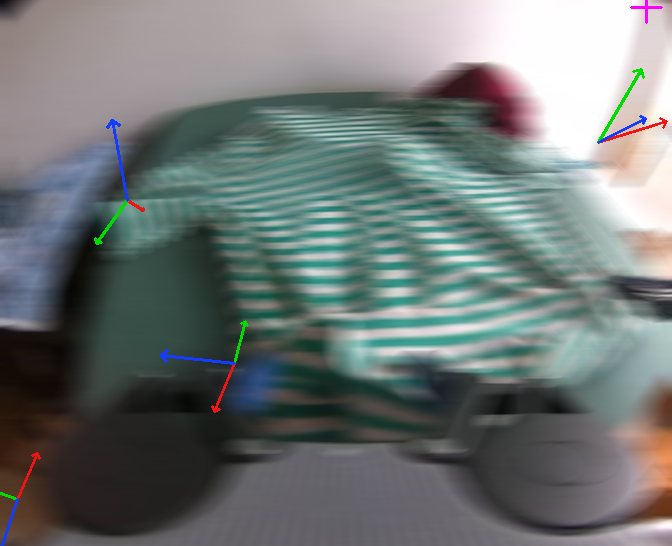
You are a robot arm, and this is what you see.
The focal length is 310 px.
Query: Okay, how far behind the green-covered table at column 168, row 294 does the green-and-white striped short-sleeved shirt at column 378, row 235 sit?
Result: 6.1 centimetres.
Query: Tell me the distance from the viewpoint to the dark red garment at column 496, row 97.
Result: 46.6 centimetres.
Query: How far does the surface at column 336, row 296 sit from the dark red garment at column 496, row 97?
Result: 49.2 centimetres.
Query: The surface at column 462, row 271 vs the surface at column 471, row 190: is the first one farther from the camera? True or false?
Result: False.
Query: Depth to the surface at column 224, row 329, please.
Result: 23.6 centimetres.
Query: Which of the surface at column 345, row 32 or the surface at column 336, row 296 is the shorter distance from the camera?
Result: The surface at column 336, row 296.
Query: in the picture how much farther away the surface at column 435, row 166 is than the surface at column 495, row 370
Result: 17.8 centimetres.
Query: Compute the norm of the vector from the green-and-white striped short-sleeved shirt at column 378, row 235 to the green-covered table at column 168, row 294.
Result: 21.0 centimetres.
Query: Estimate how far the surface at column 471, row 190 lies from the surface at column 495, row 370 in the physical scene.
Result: 26.1 centimetres.
